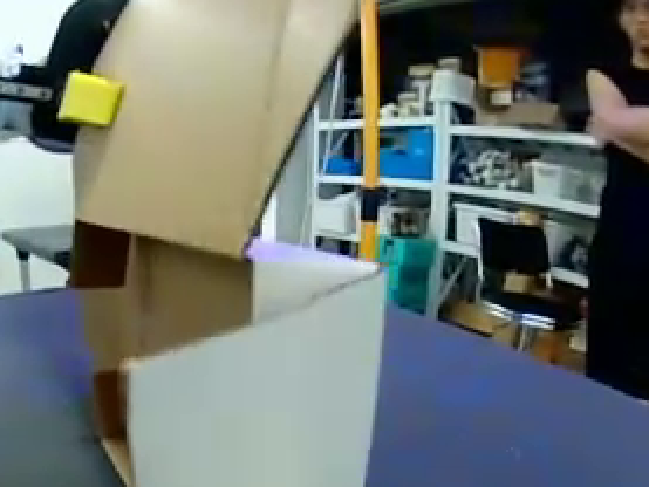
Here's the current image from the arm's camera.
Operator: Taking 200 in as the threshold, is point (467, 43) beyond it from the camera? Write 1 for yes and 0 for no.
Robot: 0
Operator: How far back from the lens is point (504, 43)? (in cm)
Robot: 305.9 cm
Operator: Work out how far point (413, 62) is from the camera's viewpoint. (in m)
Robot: 3.561 m
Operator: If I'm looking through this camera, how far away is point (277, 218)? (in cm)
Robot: 389.1 cm
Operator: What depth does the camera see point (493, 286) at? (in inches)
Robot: 67.9 in
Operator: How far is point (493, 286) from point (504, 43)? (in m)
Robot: 2.157 m
